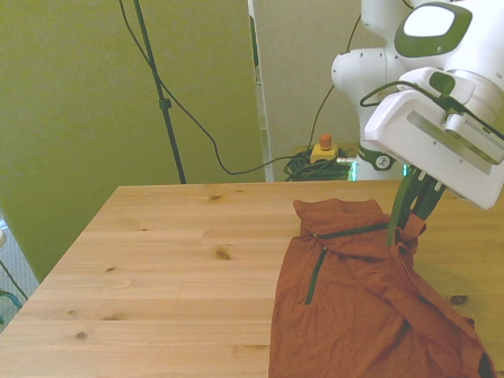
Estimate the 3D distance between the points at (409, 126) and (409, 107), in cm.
2.2
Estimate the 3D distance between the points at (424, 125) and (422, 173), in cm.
5.7
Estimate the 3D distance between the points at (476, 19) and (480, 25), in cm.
1.4
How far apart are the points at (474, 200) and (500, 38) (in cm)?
19.3
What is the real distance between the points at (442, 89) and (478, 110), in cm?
4.9
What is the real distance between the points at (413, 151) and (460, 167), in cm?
7.0
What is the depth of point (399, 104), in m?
0.503
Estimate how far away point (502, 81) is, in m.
0.518
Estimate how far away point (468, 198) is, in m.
0.574
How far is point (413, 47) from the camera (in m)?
0.567
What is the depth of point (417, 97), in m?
0.507
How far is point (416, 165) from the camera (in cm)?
53.6
